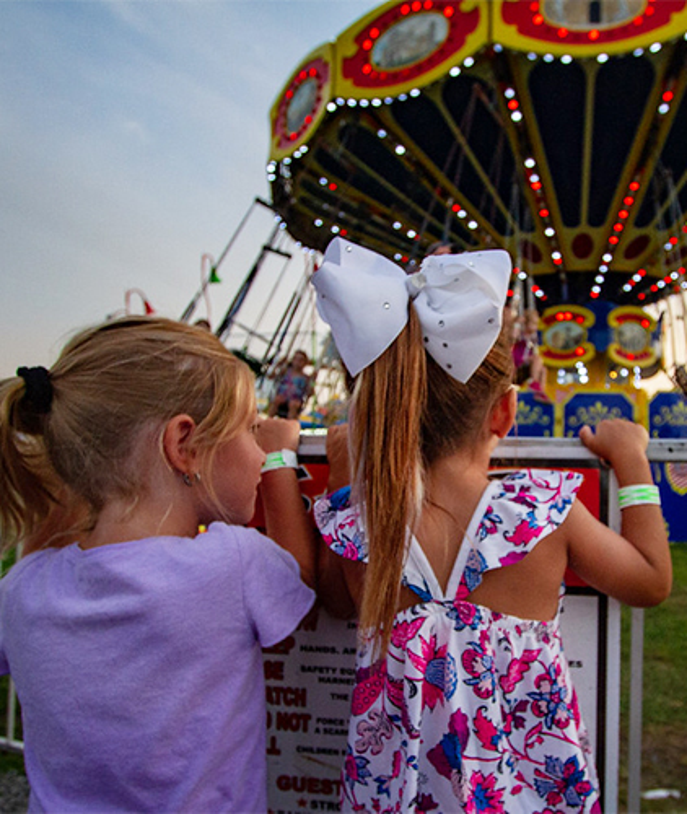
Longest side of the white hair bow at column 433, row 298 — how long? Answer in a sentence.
I'd put the white hair bow at column 433, row 298 at 16.5 centimetres.
